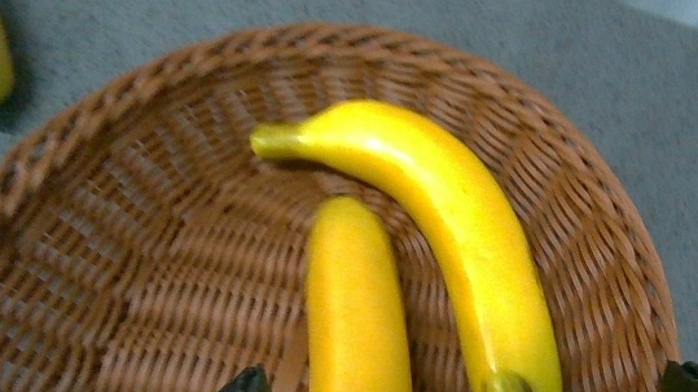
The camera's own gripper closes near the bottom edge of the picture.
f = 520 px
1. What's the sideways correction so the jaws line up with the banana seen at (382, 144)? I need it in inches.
left by 0.8 inches
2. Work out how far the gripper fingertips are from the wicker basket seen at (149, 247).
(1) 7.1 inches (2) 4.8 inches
(1)
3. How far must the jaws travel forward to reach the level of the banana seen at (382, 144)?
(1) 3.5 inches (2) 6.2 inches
(2)
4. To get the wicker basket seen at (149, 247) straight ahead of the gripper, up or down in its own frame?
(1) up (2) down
(2)
